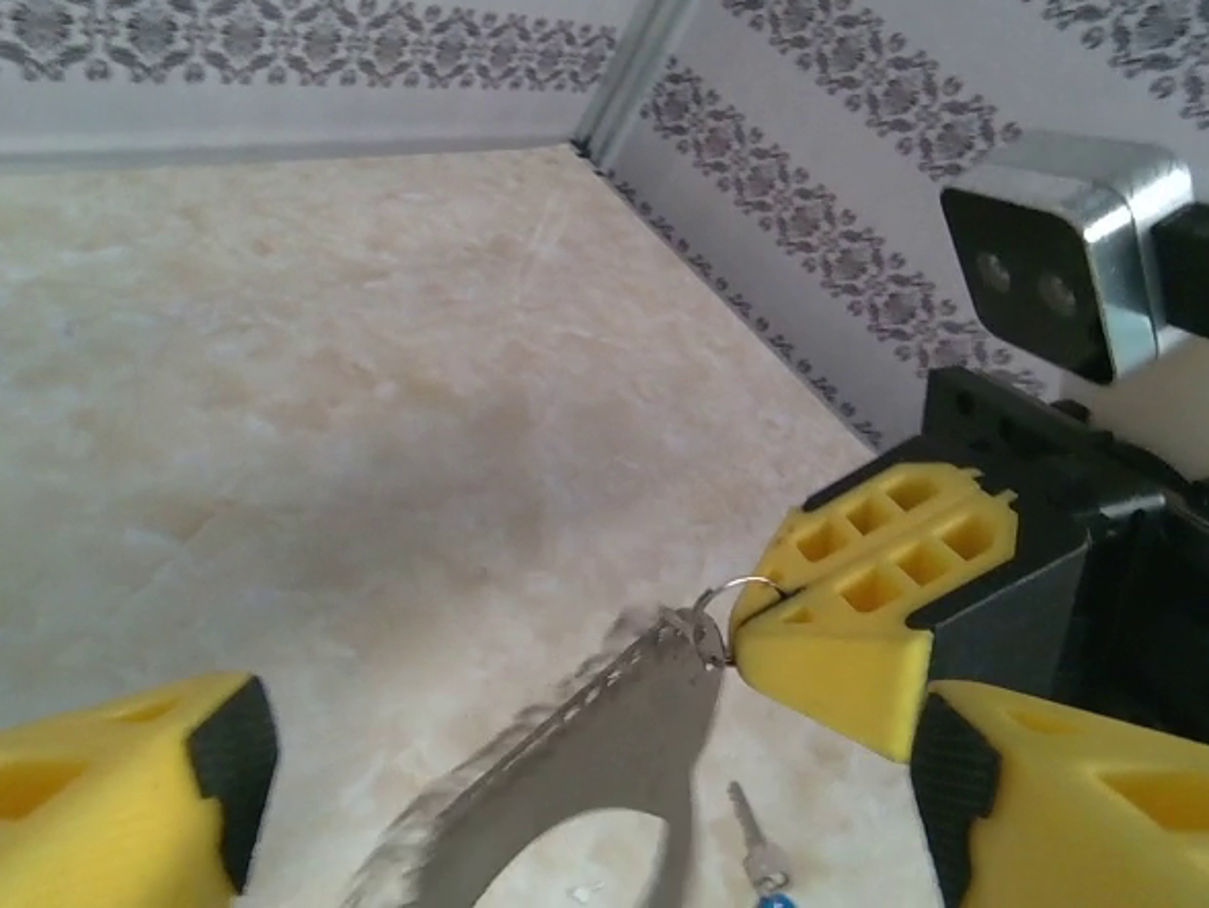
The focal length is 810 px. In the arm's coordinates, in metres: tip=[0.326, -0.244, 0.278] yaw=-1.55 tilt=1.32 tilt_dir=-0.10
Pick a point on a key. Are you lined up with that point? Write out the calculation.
Key: pixel (766, 861)
Spot straight below the gripper: below the picture
Error right in the picture: about 0.219 m
Error up in the picture: about 0.098 m
Picture right, in the arm's axes = (cos(yaw), sin(yaw)) = (cos(-1.55), sin(-1.55)) = (0.021, -1.000)
Picture up, in the arm's axes = (-sin(yaw), cos(yaw)) = (1.000, 0.021)
Move = error right * picture right + error up * picture up = 0.219 * (0.021, -1.000) + 0.098 * (1.000, 0.021) = (0.103, -0.217) m
Target = tip + move = (0.326, -0.244) + (0.103, -0.217) = (0.429, -0.461) m
Length of the move = sqrt(0.103^2 + (-0.217)^2) = 0.240 m
Lined up (within 0.02 m)? 0.240 >= 0.02, so no
